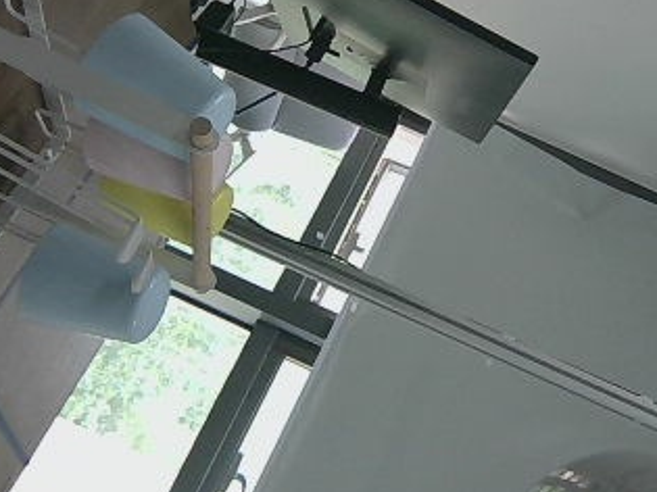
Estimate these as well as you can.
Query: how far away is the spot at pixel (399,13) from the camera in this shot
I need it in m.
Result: 0.962 m
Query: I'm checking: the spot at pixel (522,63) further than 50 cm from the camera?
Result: Yes
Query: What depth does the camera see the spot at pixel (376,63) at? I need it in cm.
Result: 118.1 cm
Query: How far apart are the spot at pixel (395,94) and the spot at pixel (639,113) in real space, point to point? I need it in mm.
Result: 1594 mm
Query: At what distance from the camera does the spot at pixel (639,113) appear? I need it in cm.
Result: 269.1 cm
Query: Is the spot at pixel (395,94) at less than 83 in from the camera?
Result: Yes
